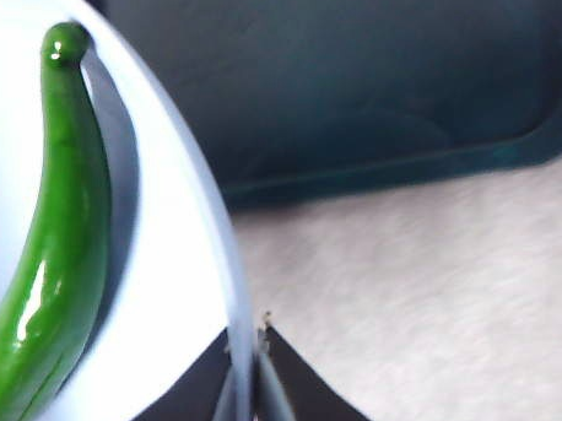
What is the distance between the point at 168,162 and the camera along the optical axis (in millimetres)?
131

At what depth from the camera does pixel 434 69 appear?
21.8 centimetres

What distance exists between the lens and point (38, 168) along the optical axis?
16.2 centimetres

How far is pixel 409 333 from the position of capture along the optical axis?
0.739 feet

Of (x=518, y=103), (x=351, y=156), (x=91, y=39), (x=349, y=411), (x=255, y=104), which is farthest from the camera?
(x=255, y=104)

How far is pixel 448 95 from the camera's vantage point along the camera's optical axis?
215 mm

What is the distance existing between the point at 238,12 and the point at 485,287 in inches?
6.42

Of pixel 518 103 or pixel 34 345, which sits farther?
pixel 518 103

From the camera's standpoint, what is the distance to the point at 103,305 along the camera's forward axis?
5.97 inches

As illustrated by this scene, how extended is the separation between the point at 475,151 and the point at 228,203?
0.11 meters

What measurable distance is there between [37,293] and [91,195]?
0.03 meters

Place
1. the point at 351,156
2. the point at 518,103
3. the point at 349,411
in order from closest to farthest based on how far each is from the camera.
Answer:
the point at 349,411, the point at 518,103, the point at 351,156

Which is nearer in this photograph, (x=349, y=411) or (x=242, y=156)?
(x=349, y=411)

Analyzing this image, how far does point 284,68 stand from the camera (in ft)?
0.82

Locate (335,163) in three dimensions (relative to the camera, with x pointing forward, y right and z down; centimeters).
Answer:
(23.8, 2.3, -2.0)

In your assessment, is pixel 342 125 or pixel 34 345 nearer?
pixel 34 345

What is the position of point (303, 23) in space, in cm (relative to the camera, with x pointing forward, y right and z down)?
(24.6, 1.0, -8.1)

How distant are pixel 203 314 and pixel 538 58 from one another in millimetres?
149

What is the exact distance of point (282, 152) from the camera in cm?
25.1

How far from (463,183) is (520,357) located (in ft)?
0.22

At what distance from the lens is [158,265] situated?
0.14 meters

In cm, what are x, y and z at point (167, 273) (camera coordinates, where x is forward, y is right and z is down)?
(13.8, -2.9, 1.6)

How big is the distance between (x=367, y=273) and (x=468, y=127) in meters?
0.07
